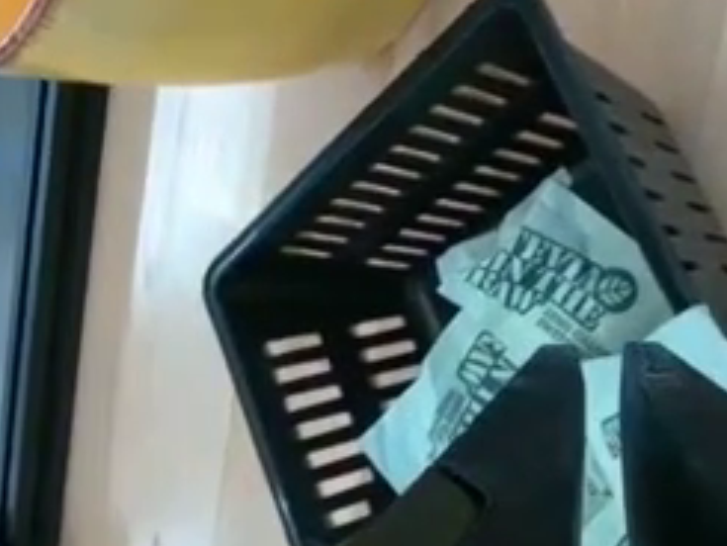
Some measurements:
How far is the black tray at (413,182) from me, looking through this camera? Report lengths in m. Use a full sentence.
In camera coordinates, the black tray at (413,182) has a depth of 0.210 m.
What distance separates the point at (603,137) from the camera? Report lengths in m. Use a full sentence.
In this image, the depth of the point at (603,137) is roughly 0.150 m.
Depth reading at the point at (227,494)? Report lengths in m. Use a full sentence.
Relative to the camera, the point at (227,494) sits at a depth of 0.324 m.
Checking: how far is the black tray at (413,182) from the point at (289,158)? Report lengths in m. Use a full sentence.
The straight-line distance between the black tray at (413,182) and the point at (289,158) is 0.088 m.
Looking at this photo, what's the depth of the point at (336,511)? Report lengths in m. Use a full sentence.
The picture puts the point at (336,511) at a depth of 0.218 m.
How far away does the point at (140,209) sit from the point where this was shot? Report lengths in m. Use a full sentence.
The point at (140,209) appears at a camera distance of 0.352 m.
The point at (645,93) — depth? Report lengths in m. Use a full sentence.
The point at (645,93) has a depth from the camera of 0.202 m.
What's the distance from my viewpoint to the point at (289,158)? Report lengths in m. Use a full sentence.
From the lens, the point at (289,158) is about 0.291 m away.
